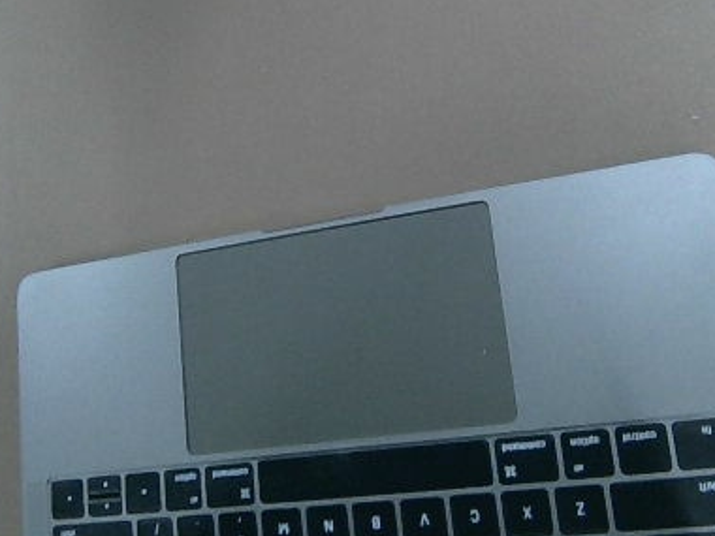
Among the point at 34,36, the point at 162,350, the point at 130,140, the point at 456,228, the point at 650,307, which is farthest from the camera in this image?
the point at 34,36

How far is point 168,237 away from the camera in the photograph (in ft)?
1.27

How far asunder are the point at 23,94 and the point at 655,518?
0.34 metres

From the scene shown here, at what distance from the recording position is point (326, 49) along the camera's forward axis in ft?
1.24

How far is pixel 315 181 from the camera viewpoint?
37.0 cm

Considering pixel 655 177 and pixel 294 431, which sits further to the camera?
pixel 294 431

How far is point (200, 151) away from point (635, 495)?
22.8cm

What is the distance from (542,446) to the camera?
0.32 metres

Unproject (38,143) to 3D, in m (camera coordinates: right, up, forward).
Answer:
(-0.155, 0.060, 0.418)

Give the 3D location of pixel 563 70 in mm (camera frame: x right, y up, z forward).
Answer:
(81, 78, 343)

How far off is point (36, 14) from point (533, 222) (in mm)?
271

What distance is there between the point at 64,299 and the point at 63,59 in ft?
0.40

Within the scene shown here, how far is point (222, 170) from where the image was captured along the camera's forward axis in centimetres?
38.4

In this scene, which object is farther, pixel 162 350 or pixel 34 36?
pixel 34 36

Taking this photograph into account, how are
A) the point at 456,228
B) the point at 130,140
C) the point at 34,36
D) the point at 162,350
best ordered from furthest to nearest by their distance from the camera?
the point at 34,36 → the point at 130,140 → the point at 162,350 → the point at 456,228

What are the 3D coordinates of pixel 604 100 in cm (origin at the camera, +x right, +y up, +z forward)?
(9.5, 6.5, 33.7)

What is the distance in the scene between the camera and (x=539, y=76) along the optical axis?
1.134 feet

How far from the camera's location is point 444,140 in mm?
354

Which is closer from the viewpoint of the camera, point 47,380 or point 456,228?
point 456,228

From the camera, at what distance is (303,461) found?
0.34m

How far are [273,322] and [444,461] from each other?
0.09 metres

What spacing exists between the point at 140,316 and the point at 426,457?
140 mm

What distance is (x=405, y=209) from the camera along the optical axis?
34.7 cm
